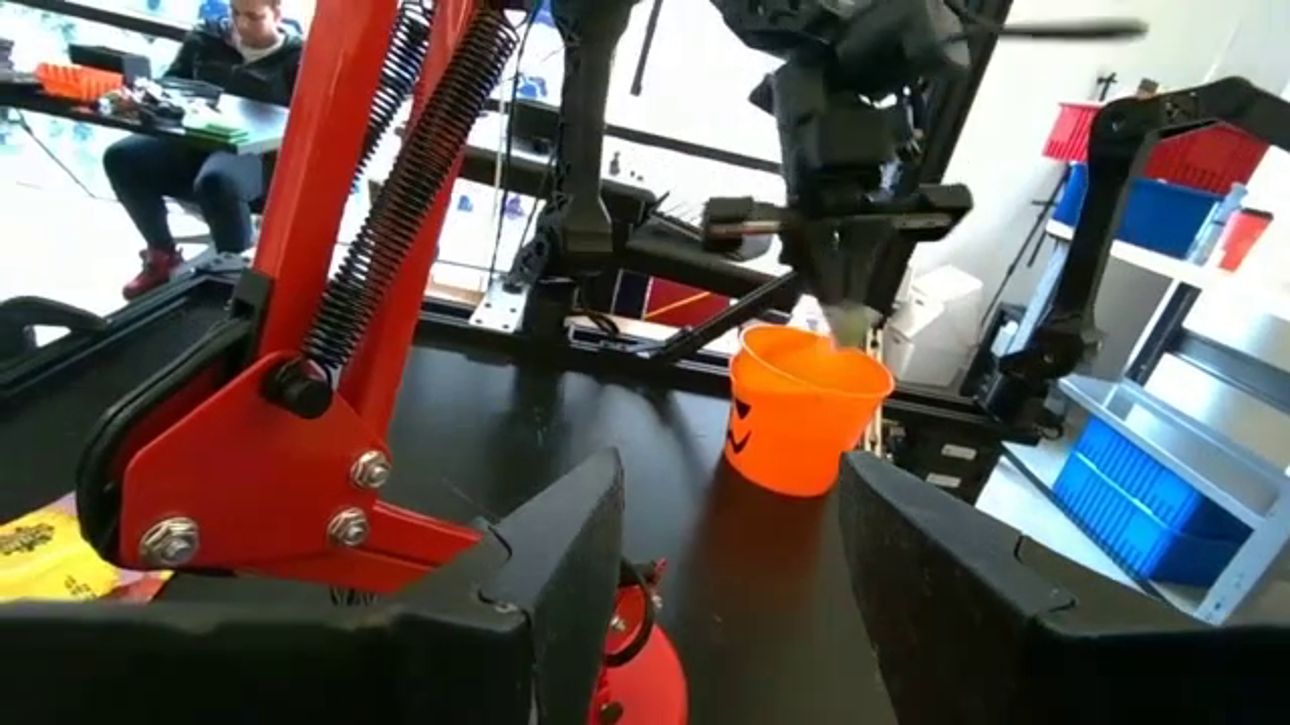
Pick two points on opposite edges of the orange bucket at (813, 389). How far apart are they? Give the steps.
Physical span ≈ 12.2 cm
Edges: (732, 383), (859, 439)
Span in pixels = √((859 − 732)² + (439 − 383)²) = 139 px
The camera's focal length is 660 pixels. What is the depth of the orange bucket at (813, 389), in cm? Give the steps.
Distance = focal length × physical span / span in pixels = 660 × 12.2 / 139 = 57.9 cm
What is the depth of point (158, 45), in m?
2.471
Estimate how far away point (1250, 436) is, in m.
2.260
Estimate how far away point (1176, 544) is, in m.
2.119
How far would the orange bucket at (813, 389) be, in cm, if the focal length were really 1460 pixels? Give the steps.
Distance = focal length × physical span / span in pixels = 1460 × 12.2 / 139 = 128.1 cm
